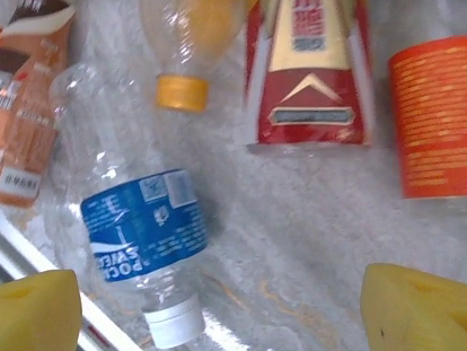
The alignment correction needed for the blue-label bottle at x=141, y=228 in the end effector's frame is 38 millimeters to the left and 71 millimeters down.
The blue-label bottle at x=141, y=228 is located 135 millimeters from the end effector's fingertips.
